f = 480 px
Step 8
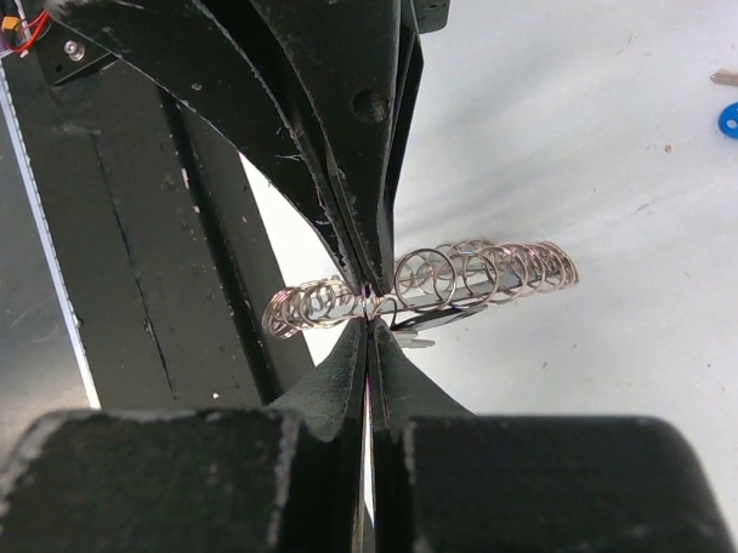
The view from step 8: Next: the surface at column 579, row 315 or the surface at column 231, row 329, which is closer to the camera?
surface at column 579, row 315
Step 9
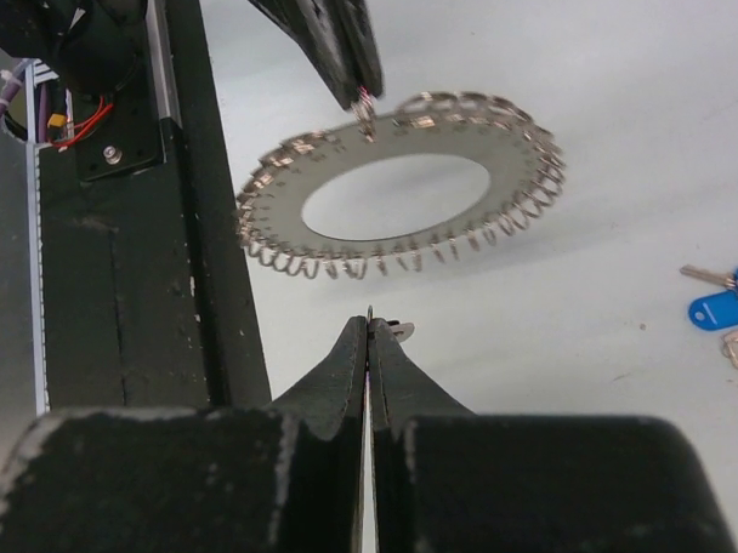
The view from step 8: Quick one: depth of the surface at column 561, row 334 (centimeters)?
27.8
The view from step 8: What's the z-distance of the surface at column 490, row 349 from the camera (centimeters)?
28.7
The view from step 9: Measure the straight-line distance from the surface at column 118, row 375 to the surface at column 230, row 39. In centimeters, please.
29.1
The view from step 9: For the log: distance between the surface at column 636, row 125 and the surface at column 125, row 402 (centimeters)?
41.1
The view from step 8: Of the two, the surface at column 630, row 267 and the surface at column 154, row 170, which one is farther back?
surface at column 154, row 170
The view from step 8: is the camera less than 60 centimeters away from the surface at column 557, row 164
yes
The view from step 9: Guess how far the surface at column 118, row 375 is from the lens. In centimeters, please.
33.5
